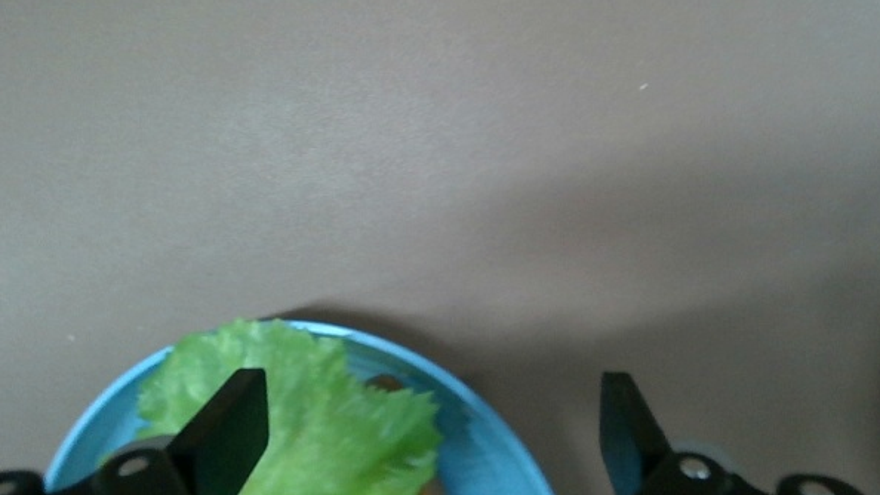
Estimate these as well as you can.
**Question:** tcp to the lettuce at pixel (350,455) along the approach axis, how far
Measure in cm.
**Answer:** The lettuce at pixel (350,455): 1.5 cm.

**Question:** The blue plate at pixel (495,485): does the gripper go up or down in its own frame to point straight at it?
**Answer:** The gripper should go down.

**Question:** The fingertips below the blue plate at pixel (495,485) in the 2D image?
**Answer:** No.

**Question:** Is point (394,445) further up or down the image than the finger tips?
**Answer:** Point (394,445) is further down in the image.

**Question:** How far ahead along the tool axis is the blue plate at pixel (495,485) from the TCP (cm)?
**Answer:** Something like 3.2 cm.

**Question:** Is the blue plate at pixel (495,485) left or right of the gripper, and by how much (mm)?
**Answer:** Should be 17 mm to the right.

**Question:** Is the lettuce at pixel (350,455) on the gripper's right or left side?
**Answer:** Confirmed: left.

